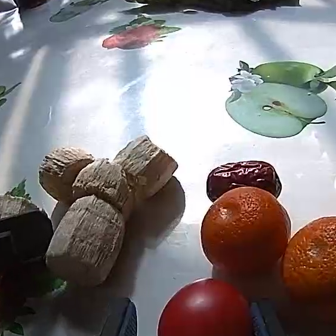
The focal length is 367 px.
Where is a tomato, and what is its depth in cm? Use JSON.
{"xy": [205, 326], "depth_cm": 10.6}
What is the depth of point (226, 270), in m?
0.133
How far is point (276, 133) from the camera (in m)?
0.193
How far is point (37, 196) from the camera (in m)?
0.190
